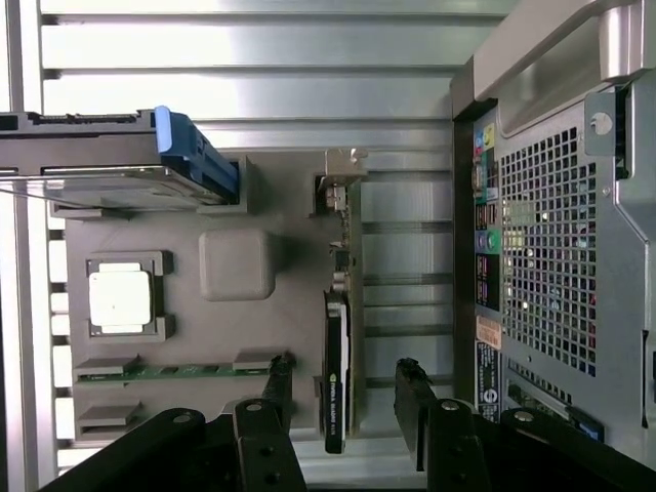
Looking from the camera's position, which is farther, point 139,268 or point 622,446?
point 139,268

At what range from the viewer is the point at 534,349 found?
0.217 metres

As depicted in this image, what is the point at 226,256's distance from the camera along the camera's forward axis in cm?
16.0

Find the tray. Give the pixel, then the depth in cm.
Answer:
(236, 264), 16.0 cm

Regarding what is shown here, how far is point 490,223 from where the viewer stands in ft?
0.880

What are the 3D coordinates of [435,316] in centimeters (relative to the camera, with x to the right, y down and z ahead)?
(8.3, 5.0, 31.1)

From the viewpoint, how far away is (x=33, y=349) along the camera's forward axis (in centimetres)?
30.1

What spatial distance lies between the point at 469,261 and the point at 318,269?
11.1 cm

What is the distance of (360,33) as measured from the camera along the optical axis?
0.304 metres

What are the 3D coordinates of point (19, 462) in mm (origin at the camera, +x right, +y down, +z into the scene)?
(-233, 161, 303)

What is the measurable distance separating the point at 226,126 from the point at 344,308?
170 millimetres

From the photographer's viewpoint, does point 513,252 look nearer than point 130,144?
No

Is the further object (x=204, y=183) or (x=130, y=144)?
(x=204, y=183)

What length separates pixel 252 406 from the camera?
10.4 centimetres

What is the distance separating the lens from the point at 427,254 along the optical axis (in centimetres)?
30.9

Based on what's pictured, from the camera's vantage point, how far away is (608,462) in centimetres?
8.0

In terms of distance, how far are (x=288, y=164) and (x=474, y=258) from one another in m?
0.152

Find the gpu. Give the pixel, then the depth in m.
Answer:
(336, 349), 0.227 m

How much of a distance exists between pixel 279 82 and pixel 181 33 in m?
0.082
